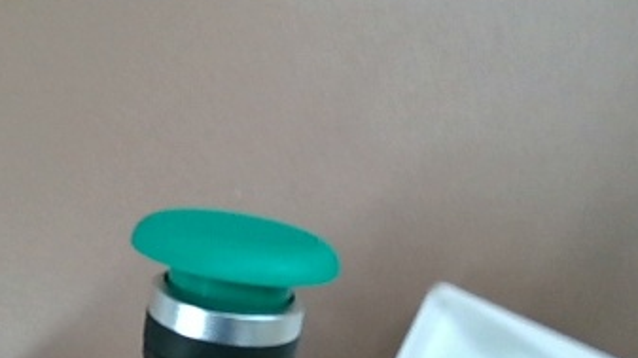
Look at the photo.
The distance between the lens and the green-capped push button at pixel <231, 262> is 133 mm.
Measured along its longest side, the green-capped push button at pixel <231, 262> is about 37 mm.
